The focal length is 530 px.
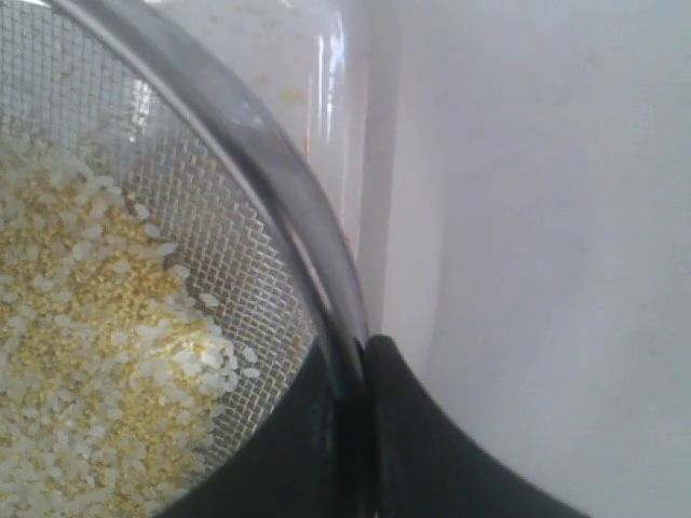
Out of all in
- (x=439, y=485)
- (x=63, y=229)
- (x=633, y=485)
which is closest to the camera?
(x=439, y=485)

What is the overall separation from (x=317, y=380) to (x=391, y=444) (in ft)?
0.07

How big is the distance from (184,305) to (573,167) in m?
0.11

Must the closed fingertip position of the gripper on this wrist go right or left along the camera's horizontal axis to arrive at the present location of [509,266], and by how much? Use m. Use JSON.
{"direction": "right", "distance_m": 0.046}

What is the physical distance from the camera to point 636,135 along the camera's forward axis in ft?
0.46

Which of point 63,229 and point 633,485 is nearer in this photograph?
point 63,229

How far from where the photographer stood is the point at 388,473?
0.224 ft

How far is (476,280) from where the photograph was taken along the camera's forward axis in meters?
0.16

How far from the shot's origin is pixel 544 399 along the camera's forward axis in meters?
0.16

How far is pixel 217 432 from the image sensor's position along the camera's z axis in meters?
0.14

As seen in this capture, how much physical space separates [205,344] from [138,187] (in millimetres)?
44

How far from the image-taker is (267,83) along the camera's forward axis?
156mm

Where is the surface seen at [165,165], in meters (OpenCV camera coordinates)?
(-0.044, -0.018, 0.132)

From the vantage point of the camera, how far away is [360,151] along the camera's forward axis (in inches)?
6.20

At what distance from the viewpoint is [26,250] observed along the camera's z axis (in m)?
0.14

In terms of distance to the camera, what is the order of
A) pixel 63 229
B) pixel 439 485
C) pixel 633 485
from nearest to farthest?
pixel 439 485, pixel 63 229, pixel 633 485

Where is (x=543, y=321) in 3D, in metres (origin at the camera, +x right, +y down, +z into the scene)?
(0.058, 0.025, 0.156)

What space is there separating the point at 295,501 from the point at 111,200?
10.0cm

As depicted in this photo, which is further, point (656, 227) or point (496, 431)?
point (496, 431)

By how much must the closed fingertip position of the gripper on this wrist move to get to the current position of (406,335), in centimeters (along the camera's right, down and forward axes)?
(1.8, -0.3, 4.6)

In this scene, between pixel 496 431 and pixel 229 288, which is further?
pixel 496 431

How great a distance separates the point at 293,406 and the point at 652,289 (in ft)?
0.37

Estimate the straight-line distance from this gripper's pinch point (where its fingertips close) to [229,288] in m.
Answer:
0.04

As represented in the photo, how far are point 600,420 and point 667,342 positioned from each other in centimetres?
3.0

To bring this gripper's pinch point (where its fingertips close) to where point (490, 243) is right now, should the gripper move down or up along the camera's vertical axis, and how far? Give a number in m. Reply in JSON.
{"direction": "up", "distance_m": 0.032}

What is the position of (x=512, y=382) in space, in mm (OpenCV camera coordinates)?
(51, 44, 162)

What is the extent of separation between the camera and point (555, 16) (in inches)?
5.47
